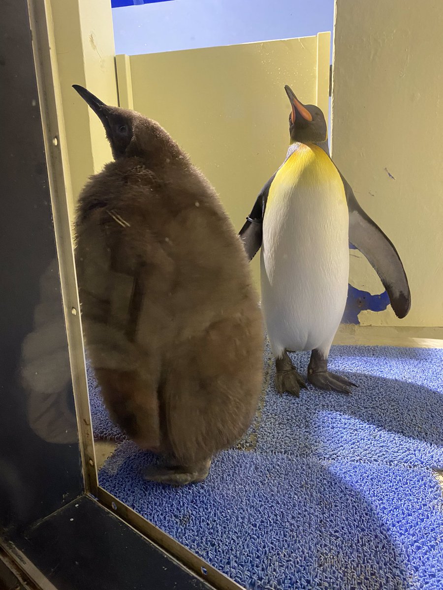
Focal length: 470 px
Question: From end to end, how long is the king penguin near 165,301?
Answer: Somewhere around 78.0 cm.

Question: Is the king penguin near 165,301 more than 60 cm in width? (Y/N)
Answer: N

